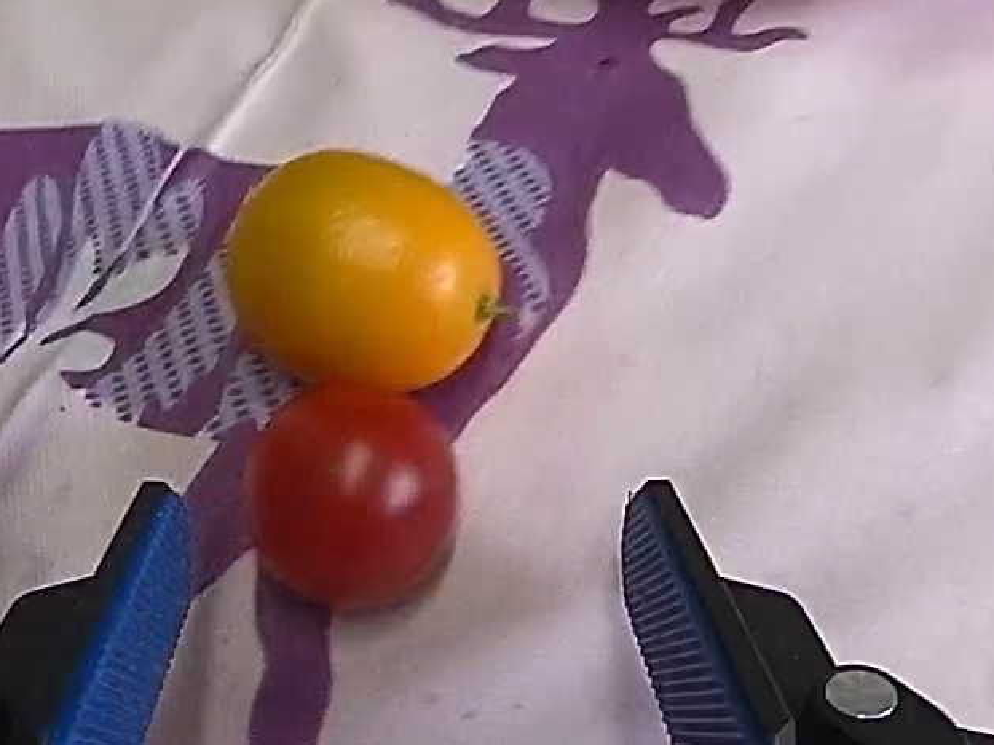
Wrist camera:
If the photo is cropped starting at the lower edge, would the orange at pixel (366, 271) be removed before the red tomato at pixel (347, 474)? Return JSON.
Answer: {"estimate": "no"}
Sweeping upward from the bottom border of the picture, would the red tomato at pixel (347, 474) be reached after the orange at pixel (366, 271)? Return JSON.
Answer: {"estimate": "no"}
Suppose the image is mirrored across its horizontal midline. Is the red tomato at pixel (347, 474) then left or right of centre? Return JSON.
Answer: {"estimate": "left"}
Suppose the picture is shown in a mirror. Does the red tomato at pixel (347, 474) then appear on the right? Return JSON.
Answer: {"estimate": "yes"}
